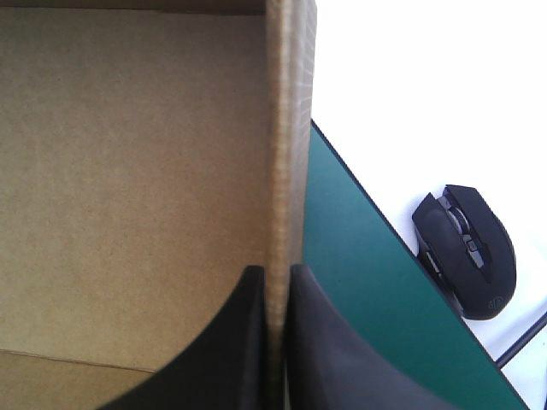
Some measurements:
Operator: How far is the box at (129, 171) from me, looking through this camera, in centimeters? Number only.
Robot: 18.5
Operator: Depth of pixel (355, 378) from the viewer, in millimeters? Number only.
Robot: 68
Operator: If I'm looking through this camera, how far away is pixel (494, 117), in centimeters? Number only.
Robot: 30.8
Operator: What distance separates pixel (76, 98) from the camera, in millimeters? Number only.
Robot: 180
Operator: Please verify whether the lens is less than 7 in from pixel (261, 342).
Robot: yes
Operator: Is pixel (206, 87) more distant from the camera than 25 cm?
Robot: no
